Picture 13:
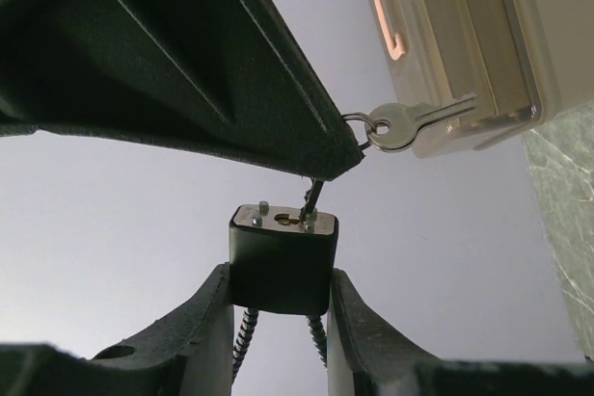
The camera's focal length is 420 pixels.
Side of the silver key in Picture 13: right.
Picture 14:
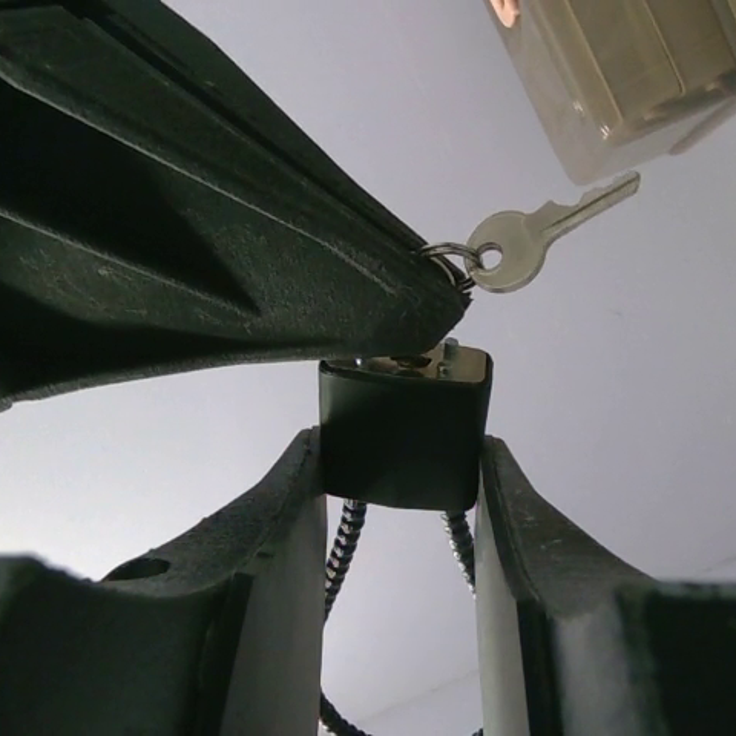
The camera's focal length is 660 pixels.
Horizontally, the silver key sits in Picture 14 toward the right.
